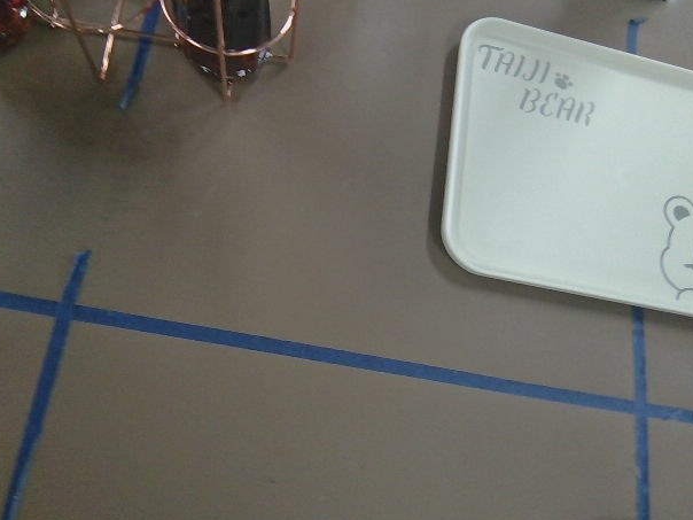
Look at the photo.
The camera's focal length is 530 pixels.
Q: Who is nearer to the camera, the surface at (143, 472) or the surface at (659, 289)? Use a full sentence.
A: Weighing the surface at (143, 472) against the surface at (659, 289) for camera distance, the nearer is the surface at (143, 472).
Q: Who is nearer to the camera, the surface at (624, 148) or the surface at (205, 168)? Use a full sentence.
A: Weighing the surface at (624, 148) against the surface at (205, 168) for camera distance, the nearer is the surface at (205, 168).
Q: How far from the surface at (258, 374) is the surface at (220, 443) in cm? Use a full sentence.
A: A string stretched from the surface at (220, 443) to the surface at (258, 374) would measure 4.8 centimeters.
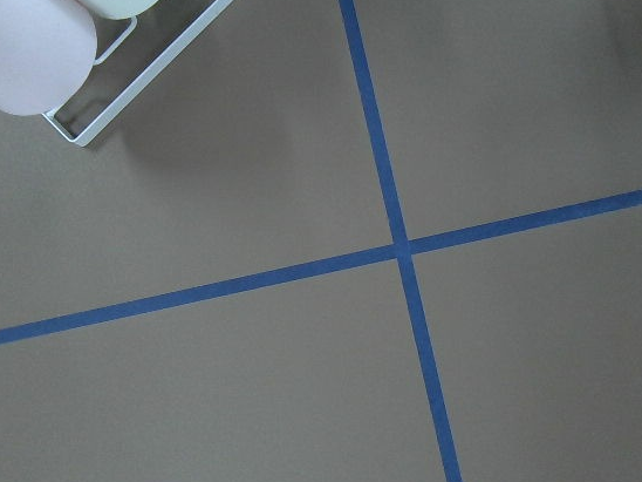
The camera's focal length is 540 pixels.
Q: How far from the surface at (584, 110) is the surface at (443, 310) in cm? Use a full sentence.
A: A string stretched from the surface at (443, 310) to the surface at (584, 110) would measure 16.4 centimeters.
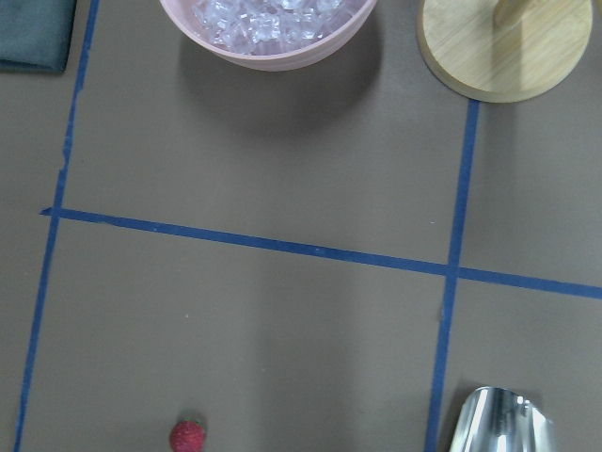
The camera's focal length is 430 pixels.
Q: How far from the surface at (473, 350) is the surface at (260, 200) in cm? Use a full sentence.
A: A string stretched from the surface at (260, 200) to the surface at (473, 350) would measure 23.8 centimeters.
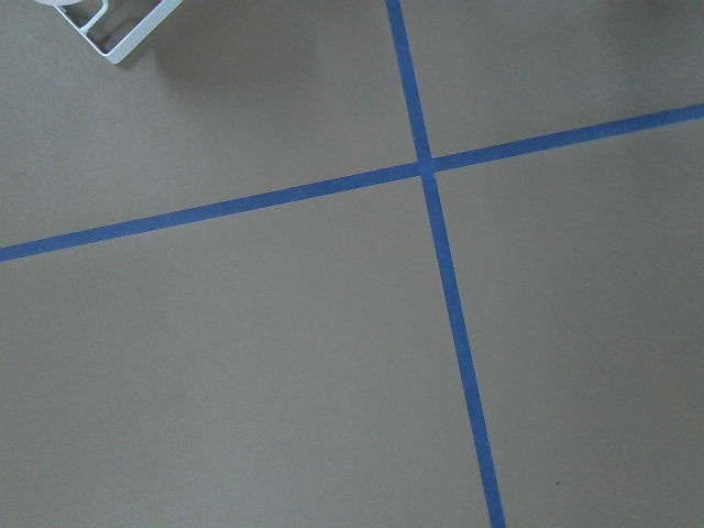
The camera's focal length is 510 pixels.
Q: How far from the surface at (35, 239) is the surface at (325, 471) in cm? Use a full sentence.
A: A string stretched from the surface at (325, 471) to the surface at (35, 239) would measure 26.7 centimeters.
